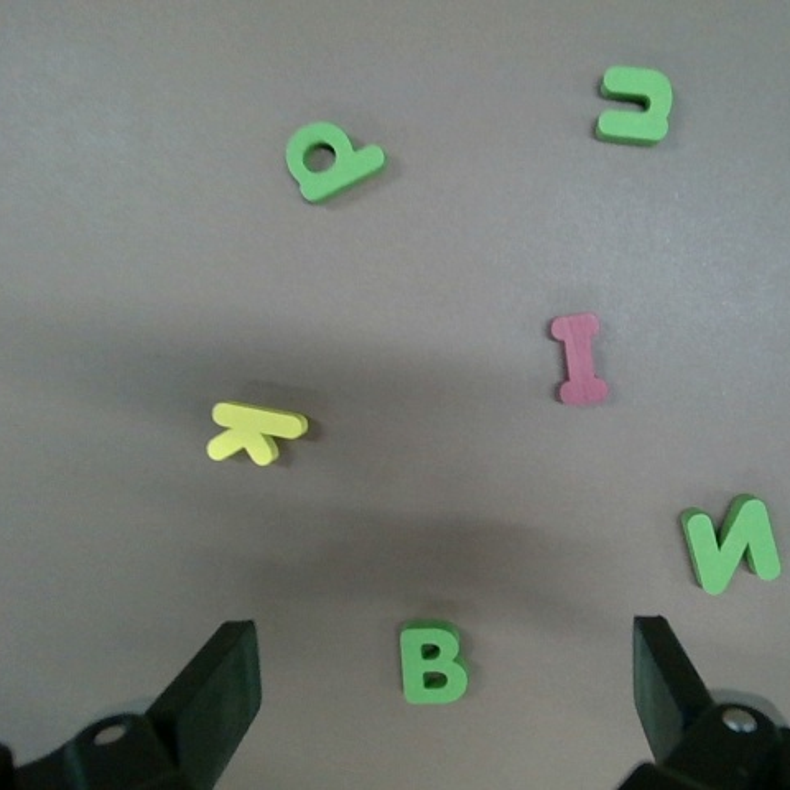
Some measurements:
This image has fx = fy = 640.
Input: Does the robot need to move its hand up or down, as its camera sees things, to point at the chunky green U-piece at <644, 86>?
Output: up
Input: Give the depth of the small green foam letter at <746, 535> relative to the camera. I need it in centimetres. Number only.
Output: 23.2
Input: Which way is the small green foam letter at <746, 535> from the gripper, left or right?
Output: right
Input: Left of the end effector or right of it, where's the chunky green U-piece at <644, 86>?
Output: right
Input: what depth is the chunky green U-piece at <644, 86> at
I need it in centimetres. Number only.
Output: 21.8
